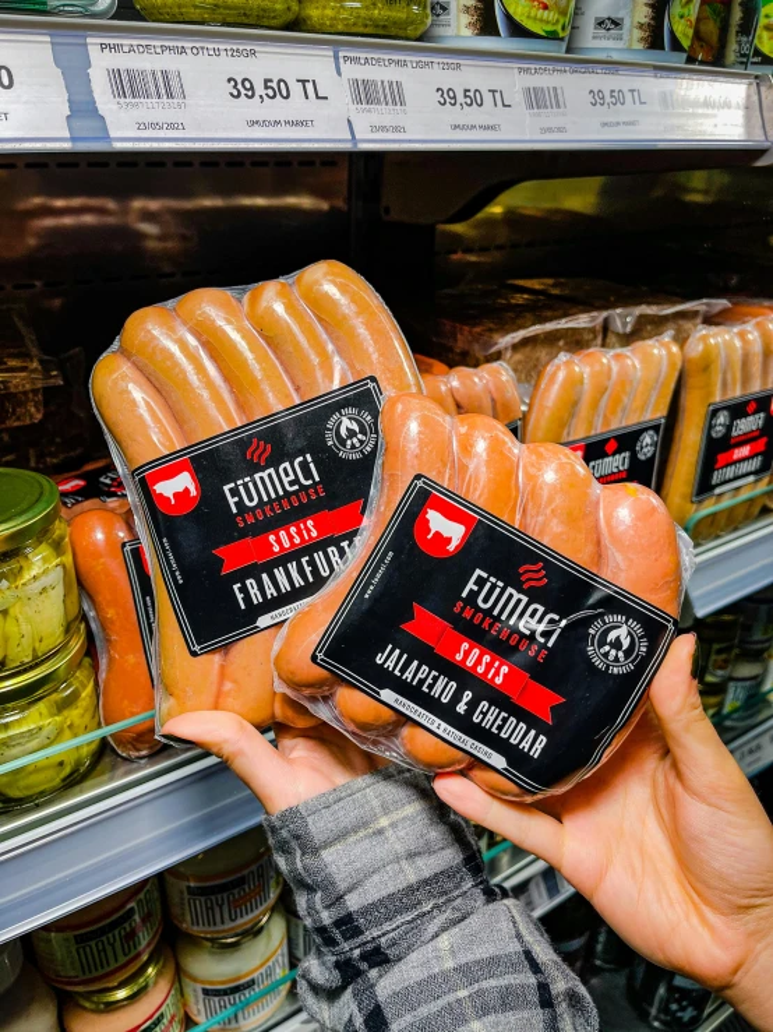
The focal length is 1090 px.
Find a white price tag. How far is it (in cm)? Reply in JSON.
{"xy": [216, 92], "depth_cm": 39.5}
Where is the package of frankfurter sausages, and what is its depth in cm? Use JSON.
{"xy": [246, 467], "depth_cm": 41.9}
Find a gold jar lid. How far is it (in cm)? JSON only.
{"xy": [124, 986], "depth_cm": 51.3}
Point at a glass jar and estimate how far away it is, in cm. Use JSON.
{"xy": [101, 940], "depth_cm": 49.5}
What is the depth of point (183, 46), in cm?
38.8
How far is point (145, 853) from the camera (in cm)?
43.4
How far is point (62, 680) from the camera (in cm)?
43.1
